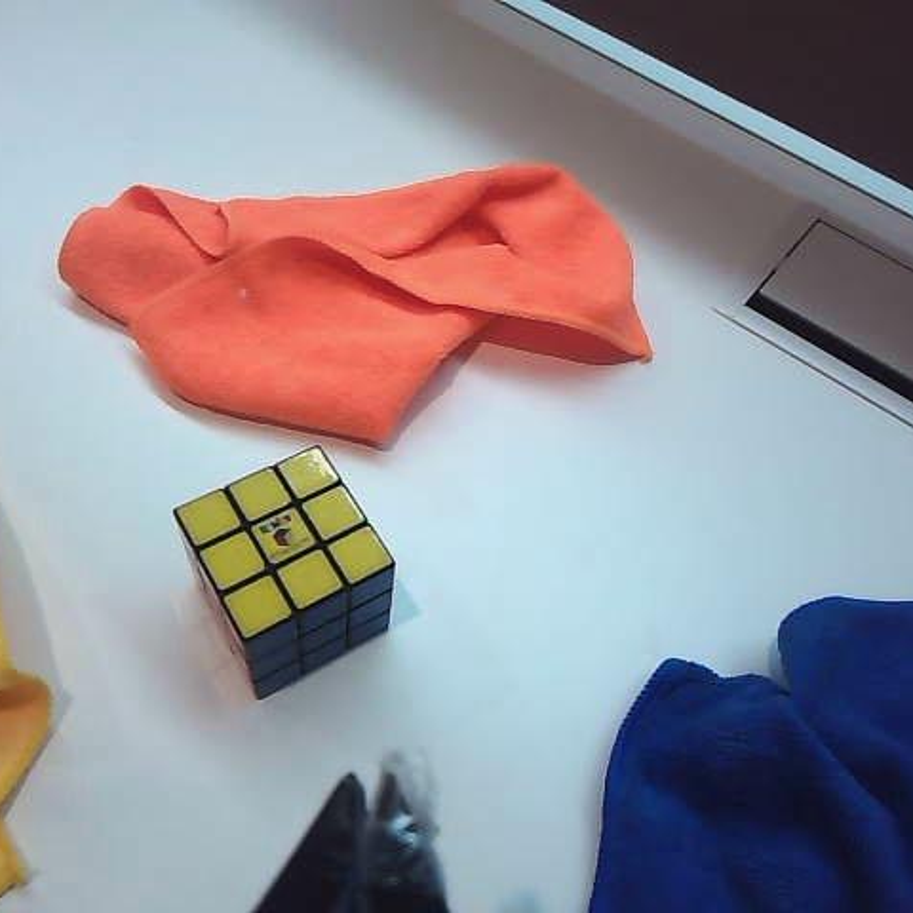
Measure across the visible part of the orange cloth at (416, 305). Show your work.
Actual size ≈ 24.2 cm
Edges: (121, 322), (630, 293)
Size in pixels = √((630 - 121)² + (322 - 293)²) = 510 px
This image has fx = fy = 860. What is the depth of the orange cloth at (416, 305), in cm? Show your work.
Depth = focal length × actual size / size in pixels = 860 × 24.2 / 510 = 40.8 cm
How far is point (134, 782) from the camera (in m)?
0.305
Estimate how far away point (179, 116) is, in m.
0.505
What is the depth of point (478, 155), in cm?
51.3
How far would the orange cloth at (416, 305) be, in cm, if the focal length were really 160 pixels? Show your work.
Depth = focal length × actual size / size in pixels = 160 × 24.2 / 510 = 7.6 cm
